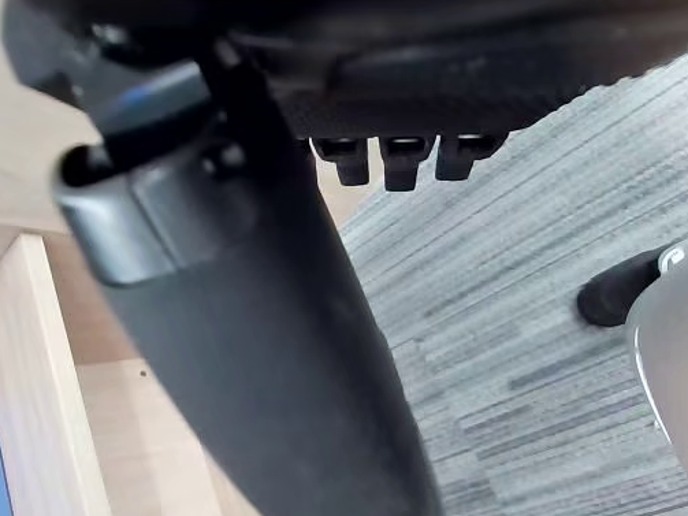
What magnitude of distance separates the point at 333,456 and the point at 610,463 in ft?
1.98

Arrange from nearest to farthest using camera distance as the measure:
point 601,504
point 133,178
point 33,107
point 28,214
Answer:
point 133,178 < point 33,107 < point 28,214 < point 601,504

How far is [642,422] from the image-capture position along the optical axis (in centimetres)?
48.9

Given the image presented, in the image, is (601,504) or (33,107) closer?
(33,107)

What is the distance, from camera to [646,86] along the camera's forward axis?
1.689 feet

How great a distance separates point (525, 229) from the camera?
0.58 m

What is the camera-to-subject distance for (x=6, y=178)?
31.6cm

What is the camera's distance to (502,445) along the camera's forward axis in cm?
57.0

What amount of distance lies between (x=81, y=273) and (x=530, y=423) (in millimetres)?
589

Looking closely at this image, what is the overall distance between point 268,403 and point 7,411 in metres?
0.44

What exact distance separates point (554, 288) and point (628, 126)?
0.723 ft

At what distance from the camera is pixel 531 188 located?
577 mm

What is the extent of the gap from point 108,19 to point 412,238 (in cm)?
63.7

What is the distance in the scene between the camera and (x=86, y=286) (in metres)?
0.48

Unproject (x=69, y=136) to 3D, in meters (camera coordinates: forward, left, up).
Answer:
(0.318, 0.209, 0.093)

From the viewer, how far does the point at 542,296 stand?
558mm

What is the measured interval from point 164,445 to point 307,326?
32.11 inches

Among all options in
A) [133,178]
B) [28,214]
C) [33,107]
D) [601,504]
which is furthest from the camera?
[601,504]

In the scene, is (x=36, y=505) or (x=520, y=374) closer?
(x=36, y=505)

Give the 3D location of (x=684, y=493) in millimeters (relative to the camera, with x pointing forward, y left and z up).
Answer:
(462, -397, -274)

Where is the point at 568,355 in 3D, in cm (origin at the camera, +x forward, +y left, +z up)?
(53.7, -29.6, -12.8)

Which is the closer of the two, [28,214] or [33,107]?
[33,107]

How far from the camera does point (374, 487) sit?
6.0cm
